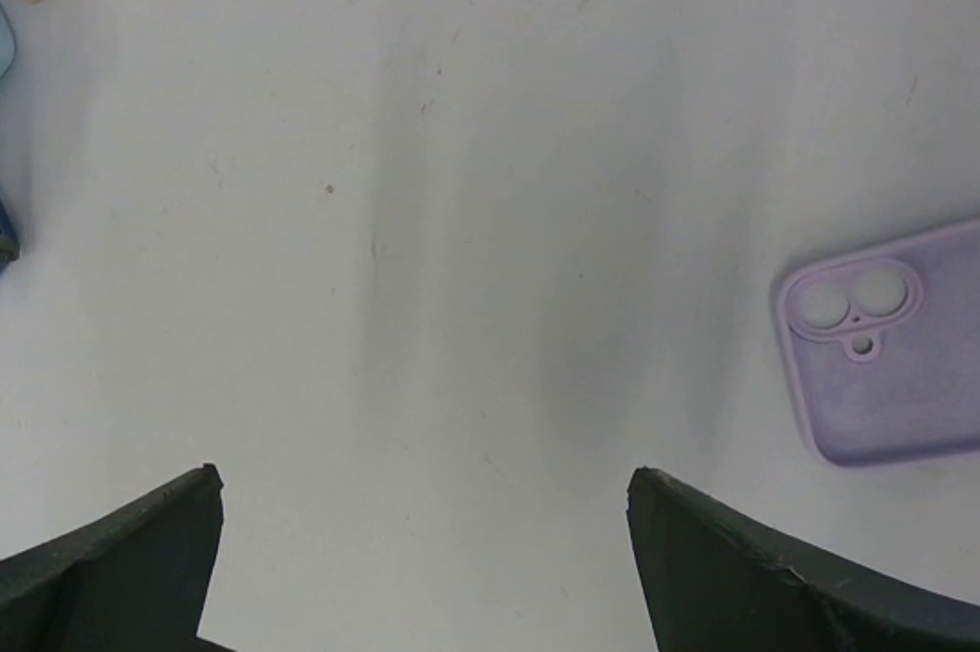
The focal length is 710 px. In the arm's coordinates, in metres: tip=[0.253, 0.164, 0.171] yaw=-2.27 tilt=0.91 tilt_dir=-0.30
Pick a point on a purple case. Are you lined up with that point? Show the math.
Purple case: at (892, 371)
Spot straight below the gripper: (597, 419)
Gap right in the picture ≈ 0.103 m
Gap up in the picture ≈ 0.021 m
Picture right, in the arm's axes = (cos(yaw), sin(yaw)) = (cos(-2.27), sin(-2.27)) = (-0.644, -0.765)
Picture up, in the arm's axes = (-sin(yaw), cos(yaw)) = (0.765, -0.644)
Move = gap right * picture right + gap up * picture up = 0.103 * (-0.644, -0.765) + 0.021 * (0.765, -0.644) = (-0.050, -0.092) m
New position = tip + move = (0.253, 0.164) + (-0.050, -0.092) = (0.203, 0.072) m
Distance to move = sqrt((-0.050)^2 + (-0.092)^2) = 0.105 m
Lined up (within 0.02 m)? 0.105 >= 0.02, so no
